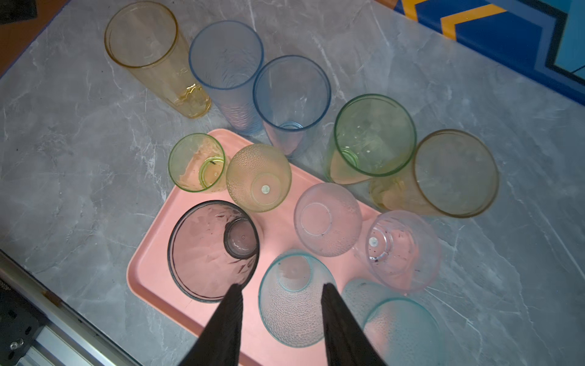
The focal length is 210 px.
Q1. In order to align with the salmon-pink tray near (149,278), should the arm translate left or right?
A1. Left

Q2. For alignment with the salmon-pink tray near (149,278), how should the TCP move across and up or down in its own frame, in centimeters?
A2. 21.1 cm to the left; 17.9 cm down

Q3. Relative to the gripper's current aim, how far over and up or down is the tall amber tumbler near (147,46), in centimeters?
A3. 18.9 cm to the left; 11.3 cm up

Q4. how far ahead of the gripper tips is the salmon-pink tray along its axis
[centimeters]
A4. 15.2 cm

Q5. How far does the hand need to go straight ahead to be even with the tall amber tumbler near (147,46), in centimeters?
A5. 25.6 cm

